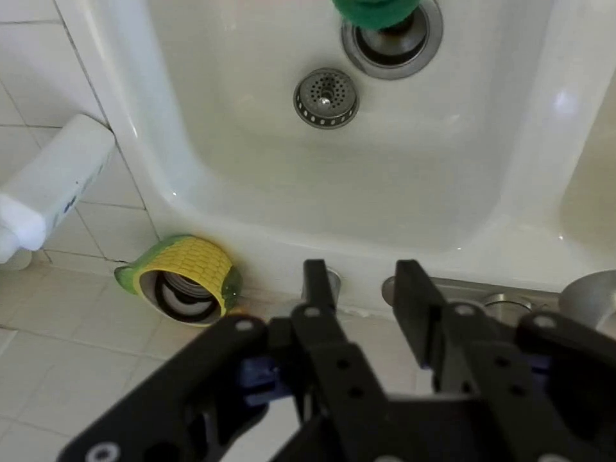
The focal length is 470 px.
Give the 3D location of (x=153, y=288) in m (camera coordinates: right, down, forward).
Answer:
(-0.196, 0.073, 0.584)

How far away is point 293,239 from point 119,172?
209mm

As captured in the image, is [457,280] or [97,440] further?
[457,280]

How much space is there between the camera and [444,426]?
0.295 ft

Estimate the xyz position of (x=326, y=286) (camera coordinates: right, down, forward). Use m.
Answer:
(0.006, 0.017, 0.147)

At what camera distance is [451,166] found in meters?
0.57

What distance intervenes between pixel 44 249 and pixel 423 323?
69.7cm

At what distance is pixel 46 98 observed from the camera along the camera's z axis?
0.46 m

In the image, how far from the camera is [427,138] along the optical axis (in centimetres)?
59.9

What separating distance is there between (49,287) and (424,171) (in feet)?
1.83

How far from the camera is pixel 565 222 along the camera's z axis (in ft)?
1.53

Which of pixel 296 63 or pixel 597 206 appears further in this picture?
pixel 296 63

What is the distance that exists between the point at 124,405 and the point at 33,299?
68.6 centimetres

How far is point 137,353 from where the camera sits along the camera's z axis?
0.59m

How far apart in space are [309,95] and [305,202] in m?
0.14

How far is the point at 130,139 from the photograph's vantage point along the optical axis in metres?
0.47

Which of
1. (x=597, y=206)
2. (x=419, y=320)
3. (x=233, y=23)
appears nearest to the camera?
(x=419, y=320)

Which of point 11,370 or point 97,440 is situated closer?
point 97,440

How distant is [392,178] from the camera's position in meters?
0.58

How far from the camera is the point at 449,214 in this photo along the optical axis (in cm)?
52.6

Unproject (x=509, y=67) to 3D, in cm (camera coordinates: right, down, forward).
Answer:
(18.9, -15.5, 45.9)

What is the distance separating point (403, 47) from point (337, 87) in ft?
0.29

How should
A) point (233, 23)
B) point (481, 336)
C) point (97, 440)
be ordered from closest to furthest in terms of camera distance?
point (97, 440), point (481, 336), point (233, 23)
